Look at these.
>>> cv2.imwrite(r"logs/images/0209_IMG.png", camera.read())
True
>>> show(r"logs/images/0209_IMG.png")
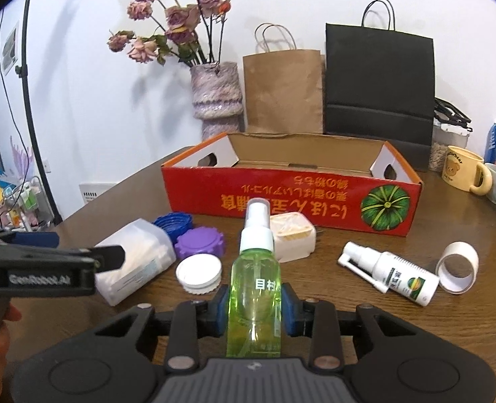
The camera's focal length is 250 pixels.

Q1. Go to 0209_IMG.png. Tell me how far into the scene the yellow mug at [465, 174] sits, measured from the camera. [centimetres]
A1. 36.9 centimeters.

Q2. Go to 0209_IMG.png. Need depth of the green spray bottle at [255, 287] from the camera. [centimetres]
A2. 12.4 centimeters.

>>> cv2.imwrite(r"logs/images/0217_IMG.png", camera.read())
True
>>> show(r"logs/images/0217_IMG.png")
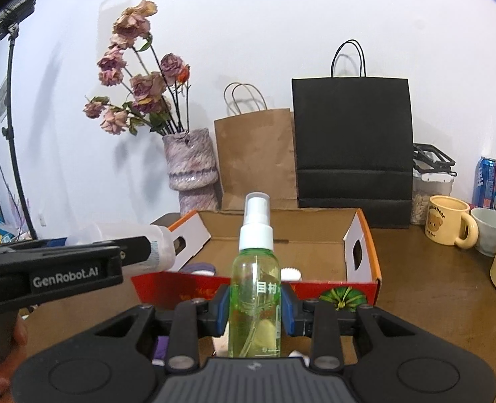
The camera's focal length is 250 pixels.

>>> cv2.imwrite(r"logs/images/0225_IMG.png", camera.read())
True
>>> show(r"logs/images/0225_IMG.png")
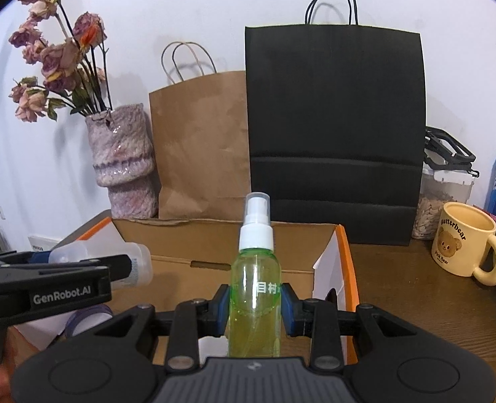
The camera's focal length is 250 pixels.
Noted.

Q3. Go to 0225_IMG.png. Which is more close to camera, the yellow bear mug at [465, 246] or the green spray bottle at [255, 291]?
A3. The green spray bottle.

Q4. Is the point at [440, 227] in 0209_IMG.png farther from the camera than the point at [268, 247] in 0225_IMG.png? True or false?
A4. True.

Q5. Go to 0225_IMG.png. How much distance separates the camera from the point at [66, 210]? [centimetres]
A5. 70.3 centimeters.

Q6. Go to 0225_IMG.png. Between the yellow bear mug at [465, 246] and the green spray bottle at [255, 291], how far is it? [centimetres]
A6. 30.3 centimeters.

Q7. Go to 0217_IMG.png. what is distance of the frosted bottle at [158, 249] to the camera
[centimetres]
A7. 19.1 centimeters.

